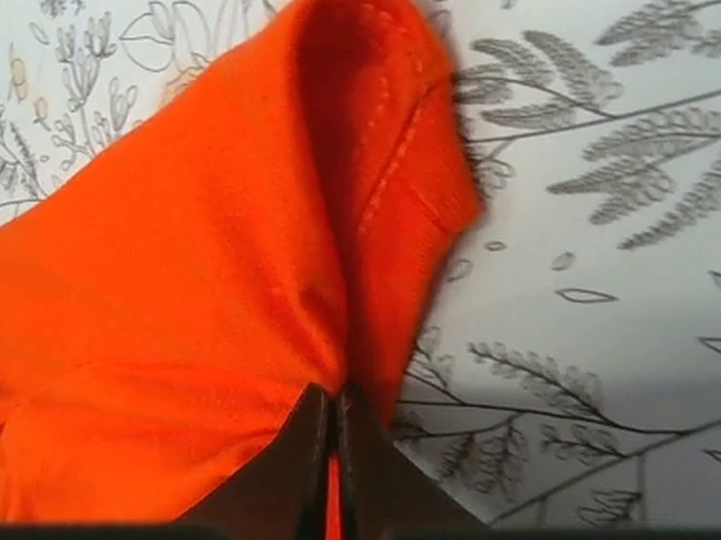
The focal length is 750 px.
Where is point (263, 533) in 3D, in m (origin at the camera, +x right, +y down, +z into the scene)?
(-0.010, 0.027, 0.075)

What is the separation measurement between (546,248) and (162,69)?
0.115 metres

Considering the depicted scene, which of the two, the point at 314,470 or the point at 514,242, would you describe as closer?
the point at 314,470

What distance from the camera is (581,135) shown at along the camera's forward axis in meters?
0.111

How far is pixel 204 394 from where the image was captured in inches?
7.12

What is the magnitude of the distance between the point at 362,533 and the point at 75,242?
6.55 inches

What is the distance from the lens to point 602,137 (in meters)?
0.109

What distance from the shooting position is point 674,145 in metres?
0.102

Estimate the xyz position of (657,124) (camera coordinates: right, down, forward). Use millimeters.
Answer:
(40, -20, 103)

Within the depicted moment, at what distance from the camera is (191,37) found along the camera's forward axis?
0.580ft

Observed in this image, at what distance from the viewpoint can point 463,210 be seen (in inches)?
4.95

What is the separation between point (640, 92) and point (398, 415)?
7.3 cm

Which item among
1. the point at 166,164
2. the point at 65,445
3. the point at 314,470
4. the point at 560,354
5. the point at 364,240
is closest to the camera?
the point at 314,470

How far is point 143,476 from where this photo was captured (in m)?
0.202

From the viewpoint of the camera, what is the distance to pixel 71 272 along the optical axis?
8.64 inches

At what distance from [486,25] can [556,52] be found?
0.045 ft

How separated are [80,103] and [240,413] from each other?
110mm

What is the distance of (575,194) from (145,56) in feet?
0.411

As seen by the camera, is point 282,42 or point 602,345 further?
point 282,42

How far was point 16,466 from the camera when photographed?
0.260 m

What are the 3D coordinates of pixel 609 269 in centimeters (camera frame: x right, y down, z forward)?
(3.7, 0.0, 11.1)

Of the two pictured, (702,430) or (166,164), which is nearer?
(702,430)

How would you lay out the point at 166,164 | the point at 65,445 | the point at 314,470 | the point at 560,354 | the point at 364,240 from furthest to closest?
the point at 65,445 → the point at 166,164 → the point at 364,240 → the point at 560,354 → the point at 314,470
